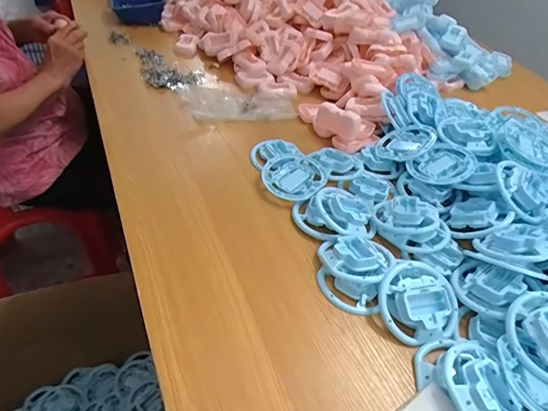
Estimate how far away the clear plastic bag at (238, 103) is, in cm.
81.9
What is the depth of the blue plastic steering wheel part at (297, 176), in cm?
65.3
